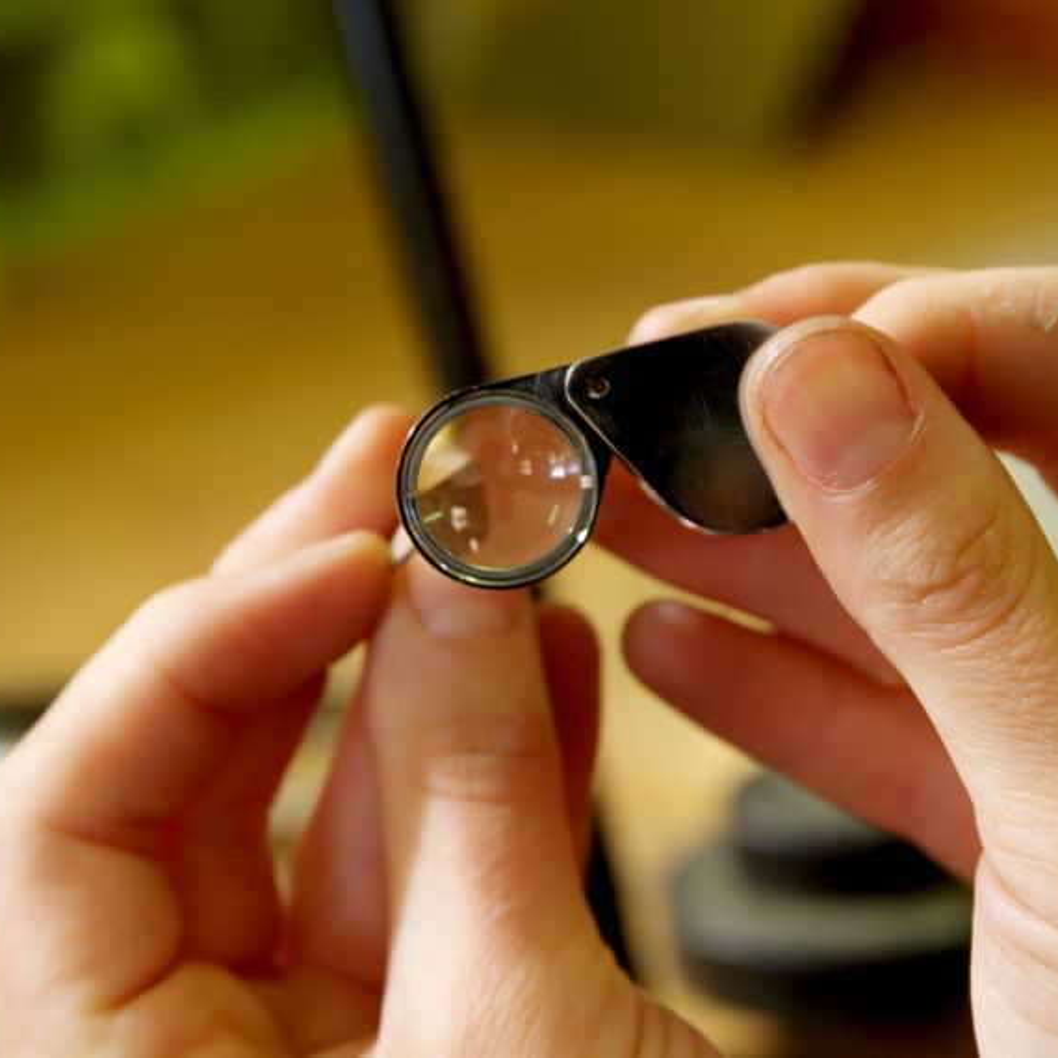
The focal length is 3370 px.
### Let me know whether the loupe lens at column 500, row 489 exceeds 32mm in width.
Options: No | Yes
No

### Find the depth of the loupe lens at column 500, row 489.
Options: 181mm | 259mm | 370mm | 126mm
370mm

